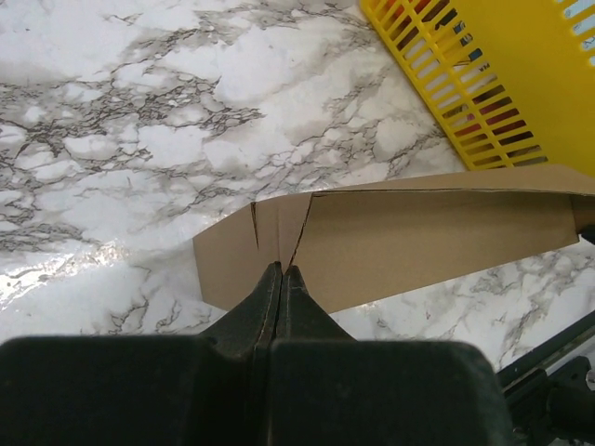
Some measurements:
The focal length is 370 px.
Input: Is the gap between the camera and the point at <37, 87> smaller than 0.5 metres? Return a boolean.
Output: true
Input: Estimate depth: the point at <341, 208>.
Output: 20.0 centimetres
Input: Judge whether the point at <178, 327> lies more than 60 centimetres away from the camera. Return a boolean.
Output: false
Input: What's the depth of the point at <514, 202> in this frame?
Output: 25.7 centimetres
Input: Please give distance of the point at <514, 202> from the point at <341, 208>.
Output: 14.2 centimetres
